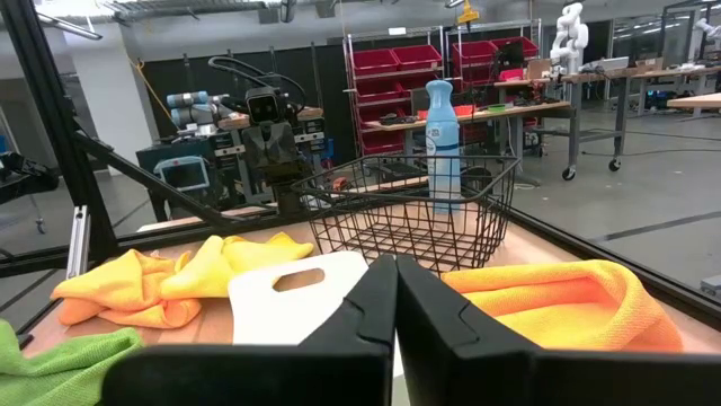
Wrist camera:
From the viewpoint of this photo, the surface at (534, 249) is 51.4cm away.
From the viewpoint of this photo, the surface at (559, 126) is 409.5cm away.
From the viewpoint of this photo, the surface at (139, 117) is 443.7cm away.
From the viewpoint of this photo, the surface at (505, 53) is 380.1cm away.
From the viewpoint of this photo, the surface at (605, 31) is 460.4cm away.
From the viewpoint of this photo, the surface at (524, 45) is 391.6cm away.
